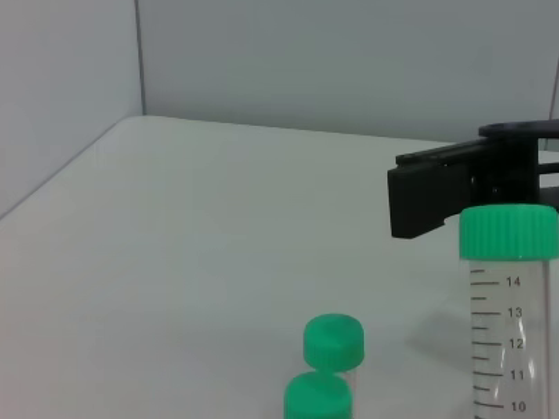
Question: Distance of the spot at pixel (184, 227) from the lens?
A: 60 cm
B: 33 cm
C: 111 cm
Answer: A

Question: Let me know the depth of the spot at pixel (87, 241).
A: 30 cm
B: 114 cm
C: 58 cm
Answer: C

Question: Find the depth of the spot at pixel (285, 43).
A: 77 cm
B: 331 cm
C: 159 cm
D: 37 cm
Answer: A

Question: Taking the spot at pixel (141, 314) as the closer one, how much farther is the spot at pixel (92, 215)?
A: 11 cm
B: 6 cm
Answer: A

